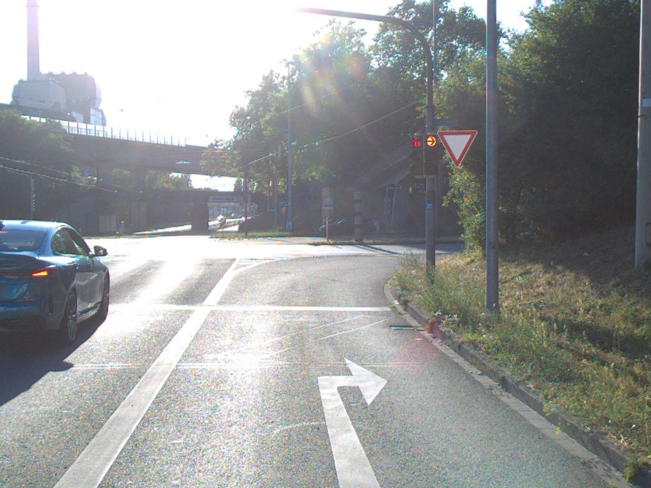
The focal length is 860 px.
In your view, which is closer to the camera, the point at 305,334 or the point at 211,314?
the point at 305,334

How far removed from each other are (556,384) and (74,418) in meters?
4.05

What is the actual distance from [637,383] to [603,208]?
1090 centimetres

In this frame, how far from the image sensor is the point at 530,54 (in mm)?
18859

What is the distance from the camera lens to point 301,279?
21.0 meters

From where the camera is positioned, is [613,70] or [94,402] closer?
[94,402]

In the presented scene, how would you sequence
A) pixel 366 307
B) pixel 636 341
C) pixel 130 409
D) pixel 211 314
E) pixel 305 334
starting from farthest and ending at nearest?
pixel 366 307, pixel 211 314, pixel 305 334, pixel 636 341, pixel 130 409

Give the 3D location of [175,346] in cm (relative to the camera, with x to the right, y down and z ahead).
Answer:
(-180, 117, 1036)

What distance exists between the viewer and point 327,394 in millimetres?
7605

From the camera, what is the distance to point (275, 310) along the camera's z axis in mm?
14430

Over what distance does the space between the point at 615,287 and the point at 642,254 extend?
0.76 metres

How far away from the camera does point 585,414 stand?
20.1 ft

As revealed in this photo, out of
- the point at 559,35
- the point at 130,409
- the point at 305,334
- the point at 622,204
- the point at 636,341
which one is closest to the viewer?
the point at 130,409

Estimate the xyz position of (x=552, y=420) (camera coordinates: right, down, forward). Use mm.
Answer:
(1784, 1327, 6693)

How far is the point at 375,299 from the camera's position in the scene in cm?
1657

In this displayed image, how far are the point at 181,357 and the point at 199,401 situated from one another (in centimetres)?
231

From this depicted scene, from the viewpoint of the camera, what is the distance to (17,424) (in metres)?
6.59

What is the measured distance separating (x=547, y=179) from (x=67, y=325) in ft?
39.4

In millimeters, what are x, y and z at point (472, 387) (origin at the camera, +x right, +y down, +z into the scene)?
(1353, 1257, 7853)

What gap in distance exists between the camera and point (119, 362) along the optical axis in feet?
30.3

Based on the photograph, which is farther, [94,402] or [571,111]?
[571,111]

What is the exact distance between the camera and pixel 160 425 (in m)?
6.45

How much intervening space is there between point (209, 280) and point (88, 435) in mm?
14776
